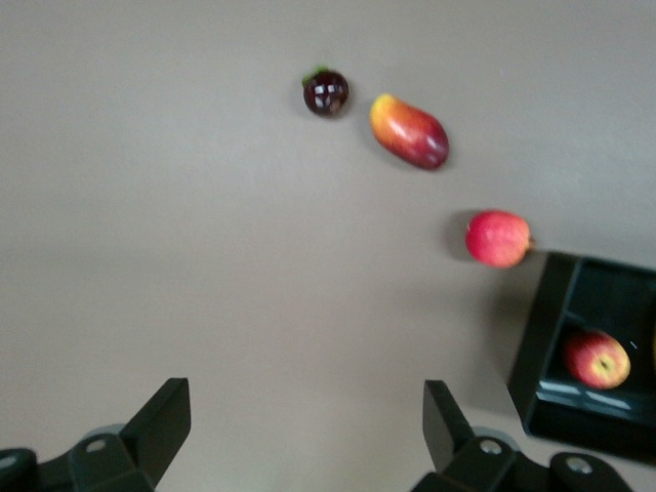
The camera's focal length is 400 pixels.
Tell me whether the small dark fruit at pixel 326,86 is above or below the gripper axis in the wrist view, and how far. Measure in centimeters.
Up 24.3 cm.
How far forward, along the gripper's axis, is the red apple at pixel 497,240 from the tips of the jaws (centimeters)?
33.9 cm.
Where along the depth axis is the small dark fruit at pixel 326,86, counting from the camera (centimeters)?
51.3 cm.
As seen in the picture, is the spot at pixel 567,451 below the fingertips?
Yes.
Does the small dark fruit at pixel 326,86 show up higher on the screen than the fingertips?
Yes.
